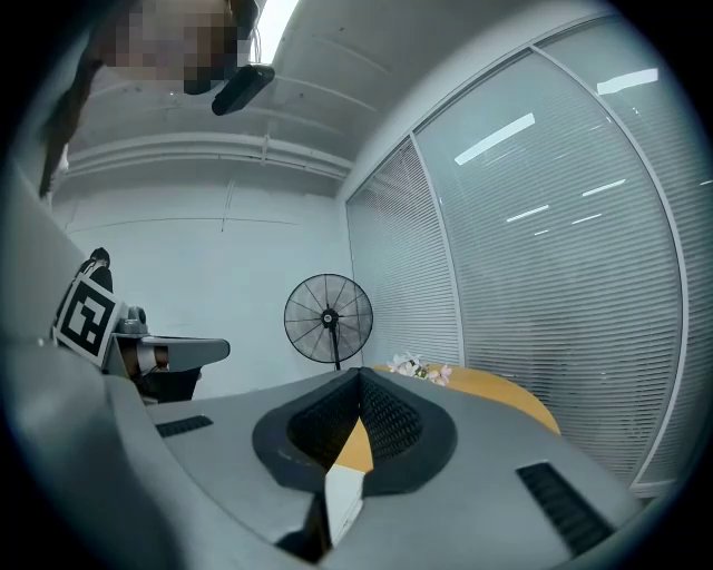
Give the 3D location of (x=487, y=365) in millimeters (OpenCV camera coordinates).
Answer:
(659, 412, 693)

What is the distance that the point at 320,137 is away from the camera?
193.0 centimetres

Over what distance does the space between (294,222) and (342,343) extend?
4.759 ft

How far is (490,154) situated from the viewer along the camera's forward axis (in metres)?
0.61

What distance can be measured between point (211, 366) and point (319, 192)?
7.778ft

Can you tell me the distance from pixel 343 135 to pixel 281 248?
1.73 m

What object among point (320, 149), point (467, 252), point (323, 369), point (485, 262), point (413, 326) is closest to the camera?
point (485, 262)

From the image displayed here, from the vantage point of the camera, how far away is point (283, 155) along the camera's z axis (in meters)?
1.46

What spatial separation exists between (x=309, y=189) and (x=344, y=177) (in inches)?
19.59

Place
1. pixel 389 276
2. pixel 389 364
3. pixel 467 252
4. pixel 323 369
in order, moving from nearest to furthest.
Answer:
pixel 389 364
pixel 467 252
pixel 389 276
pixel 323 369

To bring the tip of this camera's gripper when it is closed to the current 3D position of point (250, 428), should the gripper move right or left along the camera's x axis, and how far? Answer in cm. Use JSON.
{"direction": "left", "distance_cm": 3.2}

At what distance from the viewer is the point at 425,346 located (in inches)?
41.03

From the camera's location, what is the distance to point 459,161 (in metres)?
0.77

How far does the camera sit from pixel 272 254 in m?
1.65

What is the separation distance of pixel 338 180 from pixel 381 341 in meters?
2.12

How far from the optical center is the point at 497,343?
66.4 cm

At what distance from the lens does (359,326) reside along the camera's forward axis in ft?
4.70

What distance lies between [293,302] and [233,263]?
76.2 cm

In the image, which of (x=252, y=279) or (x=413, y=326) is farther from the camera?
(x=252, y=279)

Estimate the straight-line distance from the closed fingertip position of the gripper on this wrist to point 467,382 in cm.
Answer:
74.3

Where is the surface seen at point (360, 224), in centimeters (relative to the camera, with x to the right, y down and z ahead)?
(1.5, -63.7, 168.5)

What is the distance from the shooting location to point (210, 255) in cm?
134.8

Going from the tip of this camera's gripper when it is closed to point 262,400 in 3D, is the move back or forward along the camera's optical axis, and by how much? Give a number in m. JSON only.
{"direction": "back", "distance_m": 0.049}

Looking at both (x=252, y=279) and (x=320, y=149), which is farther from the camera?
(x=320, y=149)

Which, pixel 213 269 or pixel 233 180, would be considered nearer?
pixel 213 269

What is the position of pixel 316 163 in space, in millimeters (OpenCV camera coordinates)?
(-489, -1429, 1677)

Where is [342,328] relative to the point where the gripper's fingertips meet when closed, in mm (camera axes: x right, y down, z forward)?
(-139, 334, 1360)
